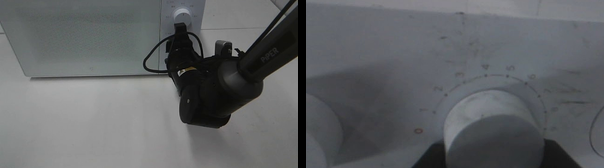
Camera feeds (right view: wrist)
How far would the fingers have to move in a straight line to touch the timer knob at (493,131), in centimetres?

approx 2.5 cm

